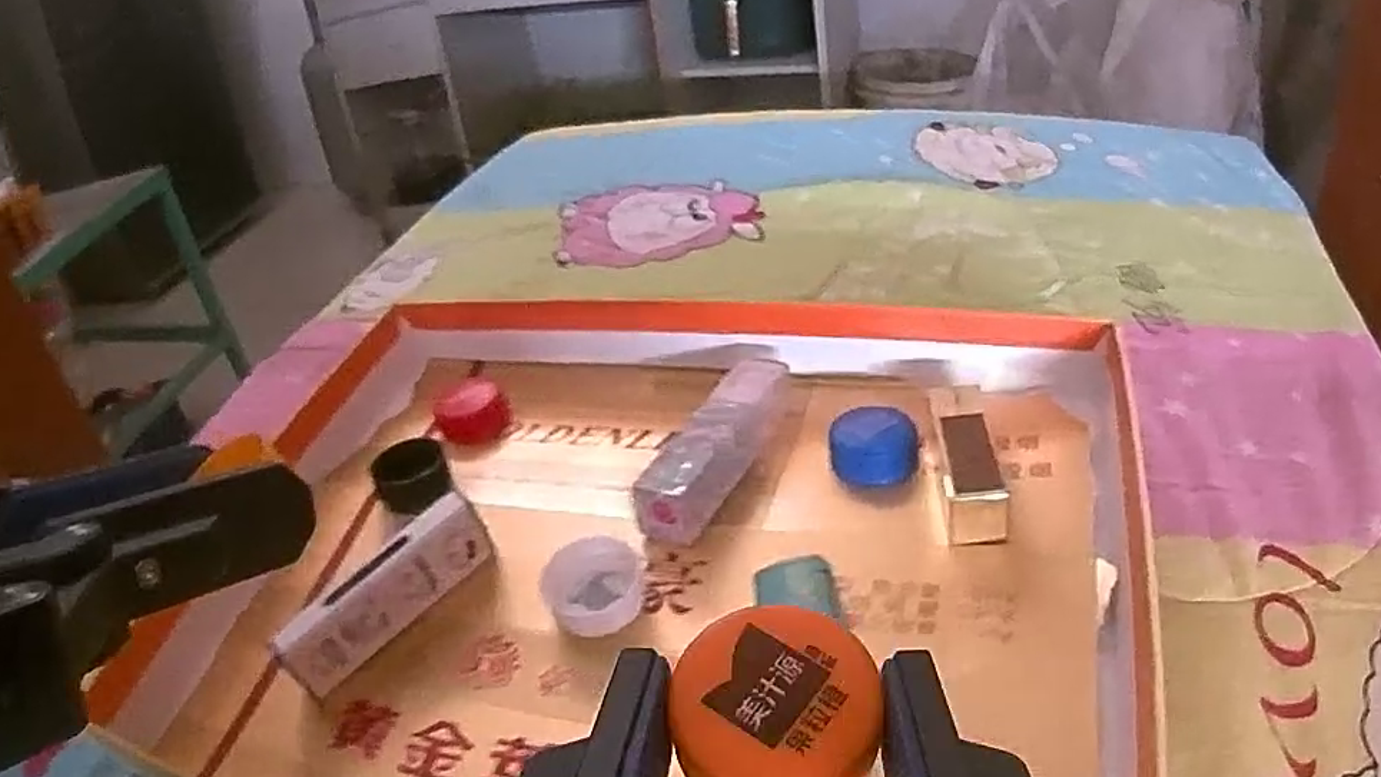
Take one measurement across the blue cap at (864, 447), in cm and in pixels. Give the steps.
True span ≈ 2.9 cm
Opposite edges: (829, 447), (919, 447)
Span in the image = 919 − 829 = 90 px
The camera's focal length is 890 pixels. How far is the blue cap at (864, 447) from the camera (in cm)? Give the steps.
Depth = focal length × true span ÷ span in the image = 890 × 2.9 ÷ 90 = 28.7 cm
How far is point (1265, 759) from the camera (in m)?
0.196
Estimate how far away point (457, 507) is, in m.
0.259
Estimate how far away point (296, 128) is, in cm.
238.8
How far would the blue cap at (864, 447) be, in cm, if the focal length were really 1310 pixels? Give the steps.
Depth = focal length × true span ÷ span in the image = 1310 × 2.9 ÷ 90 = 42.2 cm
